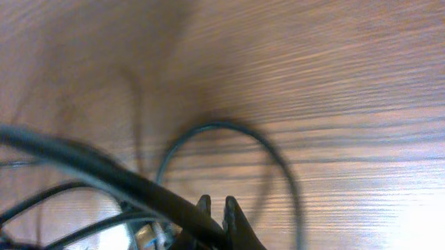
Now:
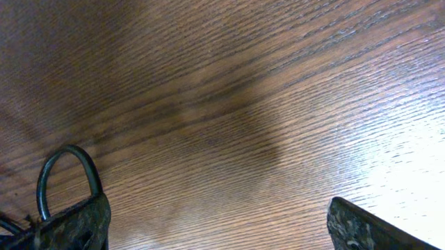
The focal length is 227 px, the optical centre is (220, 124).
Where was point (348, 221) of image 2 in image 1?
on the gripper
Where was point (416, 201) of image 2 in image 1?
out of view
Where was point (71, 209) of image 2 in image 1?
on the gripper
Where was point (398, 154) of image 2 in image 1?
out of view
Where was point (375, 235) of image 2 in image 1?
on the gripper
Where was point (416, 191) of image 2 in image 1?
out of view
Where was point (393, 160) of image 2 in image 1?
out of view
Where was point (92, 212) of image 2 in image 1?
on the gripper
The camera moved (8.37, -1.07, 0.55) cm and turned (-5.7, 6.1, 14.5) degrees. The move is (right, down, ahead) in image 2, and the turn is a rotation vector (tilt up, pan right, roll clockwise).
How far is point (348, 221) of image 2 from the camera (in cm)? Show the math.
Match in image 1: it moves with the camera, so can't triangulate
Depth by eye: about 8.0 cm
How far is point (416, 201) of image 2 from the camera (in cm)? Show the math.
Match in image 1: out of view, so can't triangulate
Depth by eye: about 11.9 cm
